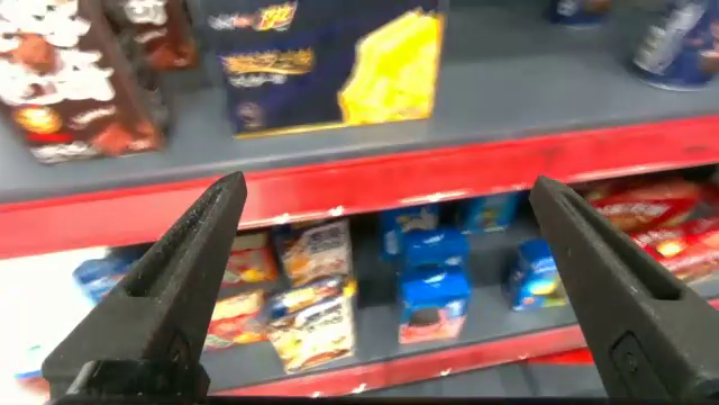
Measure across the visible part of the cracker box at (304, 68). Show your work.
Real span ~ 15.5 cm
Endpoints: (221, 68), (437, 68)
Span in the image = 437 - 221 = 216 px
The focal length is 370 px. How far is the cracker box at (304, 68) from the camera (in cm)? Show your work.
Distance = focal length * real span / span in the image = 370 * 15.5 / 216 = 26.6 cm
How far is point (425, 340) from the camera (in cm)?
58.8
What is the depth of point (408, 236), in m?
0.566
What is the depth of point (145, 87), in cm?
26.1
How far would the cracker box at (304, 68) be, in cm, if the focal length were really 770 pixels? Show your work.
Distance = focal length * real span / span in the image = 770 * 15.5 / 216 = 55.3 cm
